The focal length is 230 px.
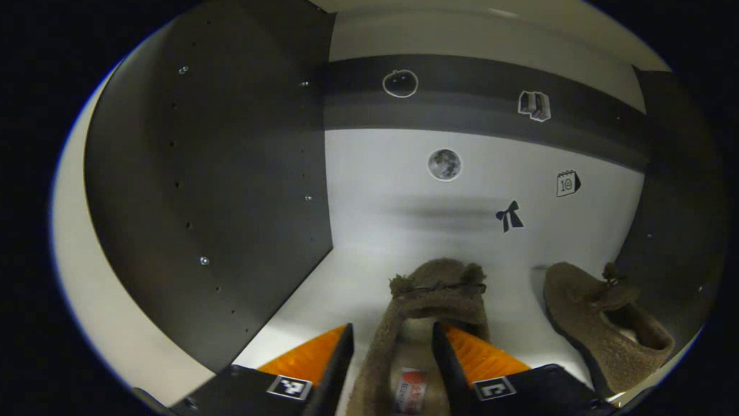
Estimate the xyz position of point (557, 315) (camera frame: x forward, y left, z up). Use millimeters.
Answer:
(157, -199, -129)

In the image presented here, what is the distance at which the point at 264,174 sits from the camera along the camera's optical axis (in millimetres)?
209

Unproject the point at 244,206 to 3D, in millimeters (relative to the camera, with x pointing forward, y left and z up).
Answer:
(188, 115, 4)

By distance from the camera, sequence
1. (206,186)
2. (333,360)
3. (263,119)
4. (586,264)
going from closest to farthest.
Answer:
(333,360) < (206,186) < (263,119) < (586,264)

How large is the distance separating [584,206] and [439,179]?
0.741 feet

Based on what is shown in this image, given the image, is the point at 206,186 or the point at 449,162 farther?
the point at 449,162

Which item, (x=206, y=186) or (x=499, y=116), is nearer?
(x=206, y=186)

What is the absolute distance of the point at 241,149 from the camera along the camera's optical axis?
17.5 cm

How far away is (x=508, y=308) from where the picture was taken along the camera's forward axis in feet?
0.702

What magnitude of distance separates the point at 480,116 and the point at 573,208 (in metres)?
0.197

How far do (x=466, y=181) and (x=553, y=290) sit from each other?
0.189 metres

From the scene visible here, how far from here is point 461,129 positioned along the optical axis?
24.8cm

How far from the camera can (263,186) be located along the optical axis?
0.690ft

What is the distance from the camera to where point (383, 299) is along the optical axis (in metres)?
0.259

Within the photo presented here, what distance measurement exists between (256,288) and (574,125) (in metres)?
0.442

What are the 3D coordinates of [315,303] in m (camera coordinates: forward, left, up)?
(0.252, 0.070, -0.130)

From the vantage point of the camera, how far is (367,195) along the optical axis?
0.318m

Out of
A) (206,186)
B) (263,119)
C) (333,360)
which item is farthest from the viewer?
(263,119)

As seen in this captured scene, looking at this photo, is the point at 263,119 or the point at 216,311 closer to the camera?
the point at 216,311

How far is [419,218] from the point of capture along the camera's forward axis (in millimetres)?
306

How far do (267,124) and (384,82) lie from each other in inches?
6.13

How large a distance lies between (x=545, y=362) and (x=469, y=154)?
0.940ft

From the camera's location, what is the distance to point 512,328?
0.595 feet
